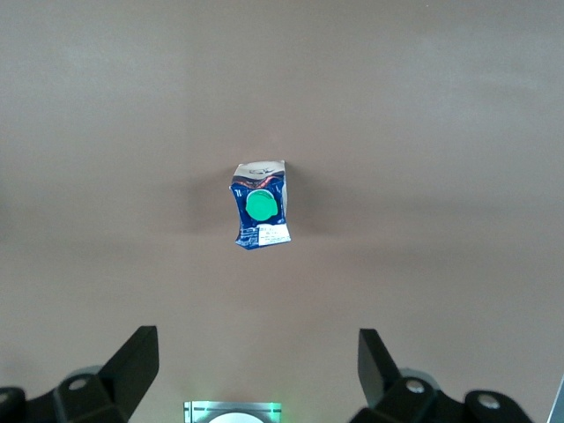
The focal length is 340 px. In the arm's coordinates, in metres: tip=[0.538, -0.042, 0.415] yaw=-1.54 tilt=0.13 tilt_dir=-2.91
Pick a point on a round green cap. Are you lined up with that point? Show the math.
Round green cap: pixel (261, 207)
Where the gripper would land: (267, 218)
Offset right in the picture ~ -0.007 m
Offset up in the picture ~ 0.012 m
Picture right, in the arm's axes = (cos(yaw), sin(yaw)) = (cos(-1.54), sin(-1.54)) = (0.031, -1.000)
Picture up, in the arm's axes = (-sin(yaw), cos(yaw)) = (1.000, 0.031)
Move = offset right * picture right + offset up * picture up = -0.007 * (0.031, -1.000) + 0.012 * (1.000, 0.031) = (0.012, 0.007) m
Target = tip + move = (0.538, -0.042) + (0.012, 0.007) = (0.550, -0.035) m
Distance to move = sqrt(0.012**2 + 0.007**2) = 0.014 m
Lined up (within 0.02 m)? 0.014 < 0.02, so yes
